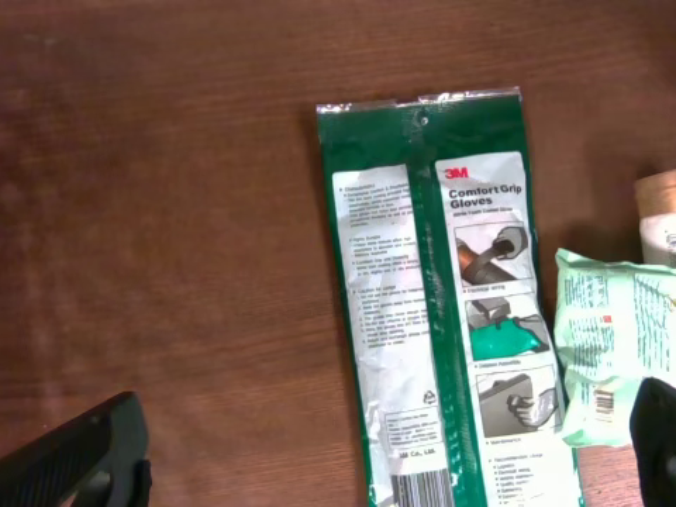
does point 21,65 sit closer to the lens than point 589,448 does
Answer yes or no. No.
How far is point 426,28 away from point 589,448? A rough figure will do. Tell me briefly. Close to 0.31 metres.
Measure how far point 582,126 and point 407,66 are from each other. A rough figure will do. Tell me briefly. Roughly 0.13 metres.
